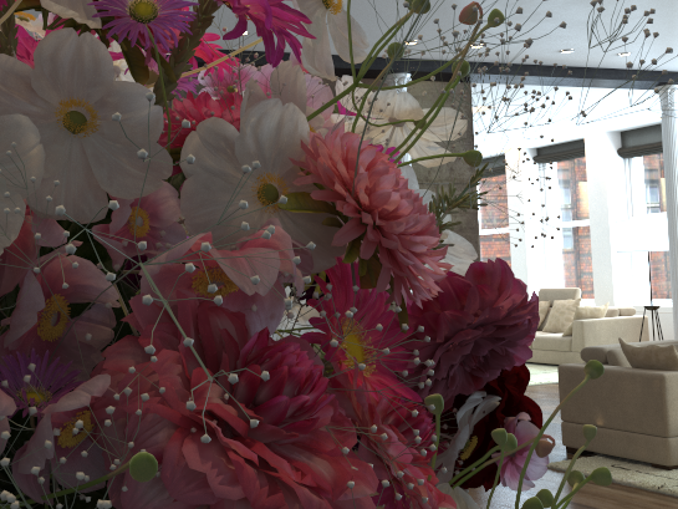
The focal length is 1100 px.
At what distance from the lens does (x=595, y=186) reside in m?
15.0

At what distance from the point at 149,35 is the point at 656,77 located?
1041 cm

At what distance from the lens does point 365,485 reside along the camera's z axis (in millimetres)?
333

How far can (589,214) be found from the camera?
1574 cm

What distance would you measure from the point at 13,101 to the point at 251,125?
0.09 m

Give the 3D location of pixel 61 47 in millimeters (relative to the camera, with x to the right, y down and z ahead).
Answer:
(-93, -69, 365)

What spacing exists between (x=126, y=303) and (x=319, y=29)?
0.14 meters

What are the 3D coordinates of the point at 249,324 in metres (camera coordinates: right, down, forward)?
(-0.03, 0.02, 0.36)

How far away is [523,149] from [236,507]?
16505 mm

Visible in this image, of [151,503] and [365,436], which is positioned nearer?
[151,503]

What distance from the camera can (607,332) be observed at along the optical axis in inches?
523

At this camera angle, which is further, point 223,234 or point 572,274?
point 572,274

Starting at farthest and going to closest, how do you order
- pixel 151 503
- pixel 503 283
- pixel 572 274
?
pixel 572 274 > pixel 503 283 > pixel 151 503

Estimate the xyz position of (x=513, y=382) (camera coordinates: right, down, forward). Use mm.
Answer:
(85, 62, 549)

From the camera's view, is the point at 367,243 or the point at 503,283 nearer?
the point at 367,243

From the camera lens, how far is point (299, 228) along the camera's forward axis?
1.32 ft

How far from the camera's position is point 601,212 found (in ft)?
49.0

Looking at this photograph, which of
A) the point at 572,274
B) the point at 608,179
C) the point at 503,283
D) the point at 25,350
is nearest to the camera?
the point at 25,350

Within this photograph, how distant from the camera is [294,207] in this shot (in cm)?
39

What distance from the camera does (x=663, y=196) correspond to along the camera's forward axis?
47.3 ft

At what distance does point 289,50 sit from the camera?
27.7 ft

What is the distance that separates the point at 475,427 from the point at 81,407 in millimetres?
285

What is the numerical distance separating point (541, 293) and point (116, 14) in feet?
48.9
